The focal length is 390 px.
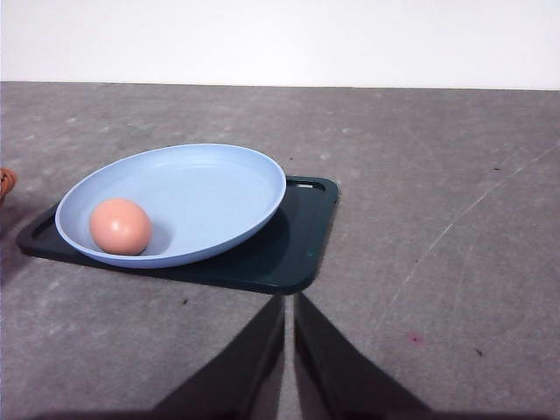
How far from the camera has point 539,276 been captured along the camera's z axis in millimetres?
294

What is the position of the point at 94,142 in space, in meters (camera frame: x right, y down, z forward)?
(-0.265, -0.092, 0.545)

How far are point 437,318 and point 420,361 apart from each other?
38 mm

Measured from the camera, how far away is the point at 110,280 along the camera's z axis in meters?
0.310

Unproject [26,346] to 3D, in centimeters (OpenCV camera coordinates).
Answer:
(-17.0, 9.0, 25.9)

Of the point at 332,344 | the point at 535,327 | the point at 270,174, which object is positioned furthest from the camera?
the point at 270,174

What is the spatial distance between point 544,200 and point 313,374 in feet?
1.255

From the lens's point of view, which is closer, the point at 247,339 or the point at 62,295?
the point at 247,339

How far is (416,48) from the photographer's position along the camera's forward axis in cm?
65.3

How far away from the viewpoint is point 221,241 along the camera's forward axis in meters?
0.289

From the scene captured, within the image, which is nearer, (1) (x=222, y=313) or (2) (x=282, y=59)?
(1) (x=222, y=313)

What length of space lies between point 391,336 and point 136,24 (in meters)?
0.719

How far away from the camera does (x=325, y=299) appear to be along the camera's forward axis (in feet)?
0.930

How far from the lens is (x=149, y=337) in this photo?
26.2cm

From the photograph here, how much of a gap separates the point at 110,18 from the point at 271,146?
46.1cm

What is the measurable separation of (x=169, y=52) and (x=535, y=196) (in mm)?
648

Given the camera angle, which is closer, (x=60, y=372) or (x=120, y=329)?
(x=60, y=372)

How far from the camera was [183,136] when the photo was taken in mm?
548

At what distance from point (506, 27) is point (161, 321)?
648 mm

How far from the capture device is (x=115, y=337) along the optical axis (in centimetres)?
26.3

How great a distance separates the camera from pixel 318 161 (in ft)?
1.534

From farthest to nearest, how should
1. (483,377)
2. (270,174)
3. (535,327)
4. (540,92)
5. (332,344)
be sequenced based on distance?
1. (540,92)
2. (270,174)
3. (535,327)
4. (483,377)
5. (332,344)

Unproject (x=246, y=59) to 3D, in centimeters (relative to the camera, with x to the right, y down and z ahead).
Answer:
(-7.5, -27.2, 72.0)
